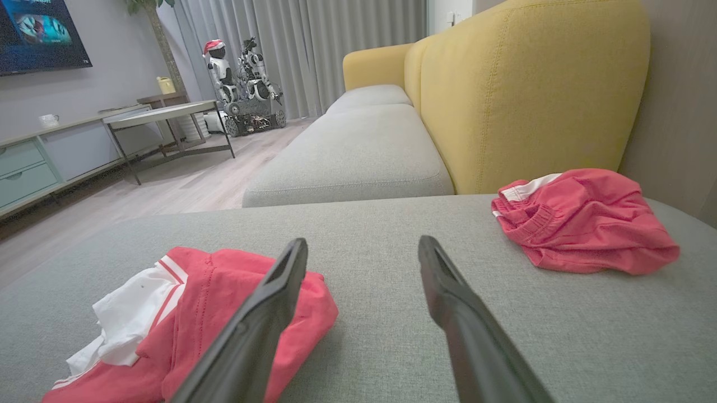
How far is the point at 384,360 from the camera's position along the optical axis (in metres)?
0.226

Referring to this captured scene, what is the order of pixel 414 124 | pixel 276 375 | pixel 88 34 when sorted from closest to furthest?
pixel 276 375 → pixel 414 124 → pixel 88 34

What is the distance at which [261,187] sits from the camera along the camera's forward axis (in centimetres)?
72.7

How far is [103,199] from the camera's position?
73.01 inches

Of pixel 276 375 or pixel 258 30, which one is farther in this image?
pixel 258 30

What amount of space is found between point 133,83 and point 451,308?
3.714m

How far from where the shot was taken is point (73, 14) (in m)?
2.076

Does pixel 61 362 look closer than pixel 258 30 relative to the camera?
Yes

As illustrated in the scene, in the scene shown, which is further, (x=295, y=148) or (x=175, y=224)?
(x=295, y=148)

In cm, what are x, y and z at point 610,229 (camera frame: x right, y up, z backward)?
(25.9, -0.5, -27.7)

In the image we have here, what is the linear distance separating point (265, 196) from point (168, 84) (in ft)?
9.599

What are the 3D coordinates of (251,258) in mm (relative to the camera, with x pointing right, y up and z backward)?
(-110, -35, -280)

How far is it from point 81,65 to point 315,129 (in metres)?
2.464

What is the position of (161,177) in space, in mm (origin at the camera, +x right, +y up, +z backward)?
(-1549, 368, -2120)

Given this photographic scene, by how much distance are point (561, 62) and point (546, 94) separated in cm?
5.3

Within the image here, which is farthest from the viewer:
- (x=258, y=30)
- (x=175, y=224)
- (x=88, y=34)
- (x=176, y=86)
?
(x=258, y=30)

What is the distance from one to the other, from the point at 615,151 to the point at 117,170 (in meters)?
3.402

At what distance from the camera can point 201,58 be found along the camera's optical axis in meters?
3.473

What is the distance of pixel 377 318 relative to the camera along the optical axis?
0.854 feet

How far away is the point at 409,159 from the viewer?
725mm

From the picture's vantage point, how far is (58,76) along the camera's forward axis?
2.000 meters

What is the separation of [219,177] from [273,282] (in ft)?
6.971

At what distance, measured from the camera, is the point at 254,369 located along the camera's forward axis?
0.209 ft
